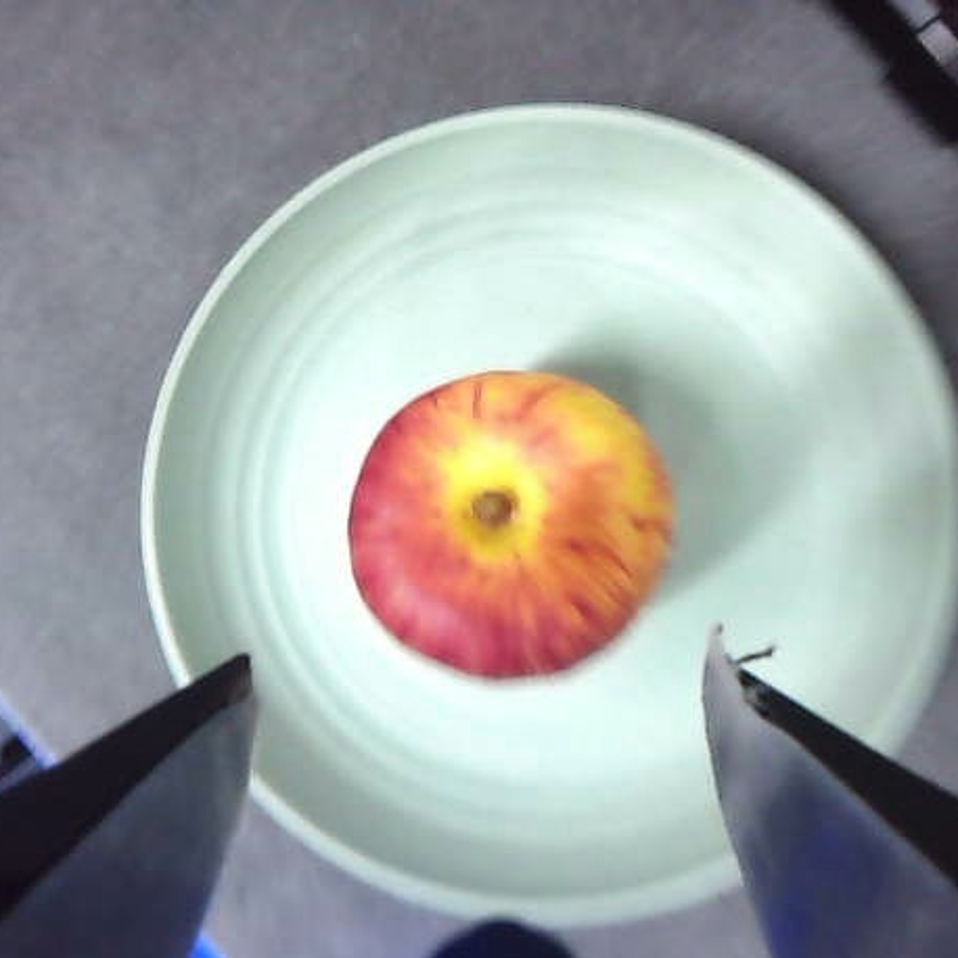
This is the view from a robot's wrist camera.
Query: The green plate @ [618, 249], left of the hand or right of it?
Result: right
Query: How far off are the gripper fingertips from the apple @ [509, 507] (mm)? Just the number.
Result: 58
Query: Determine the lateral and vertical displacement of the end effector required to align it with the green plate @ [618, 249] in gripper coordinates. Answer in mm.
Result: right by 33, up by 45
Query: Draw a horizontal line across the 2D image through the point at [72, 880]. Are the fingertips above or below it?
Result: above
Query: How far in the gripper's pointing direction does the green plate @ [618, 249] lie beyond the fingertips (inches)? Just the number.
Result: 5.0
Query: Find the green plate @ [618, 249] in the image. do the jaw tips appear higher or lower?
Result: lower
